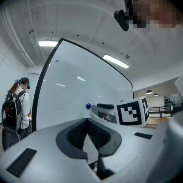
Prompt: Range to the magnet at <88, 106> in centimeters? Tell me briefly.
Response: Roughly 28.0 centimeters.

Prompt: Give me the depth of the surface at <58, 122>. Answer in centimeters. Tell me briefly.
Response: Somewhere near 18.7 centimeters.

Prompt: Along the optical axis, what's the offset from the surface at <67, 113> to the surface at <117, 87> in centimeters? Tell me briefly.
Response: 28.7 centimeters more distance.

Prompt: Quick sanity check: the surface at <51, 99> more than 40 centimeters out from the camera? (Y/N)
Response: N

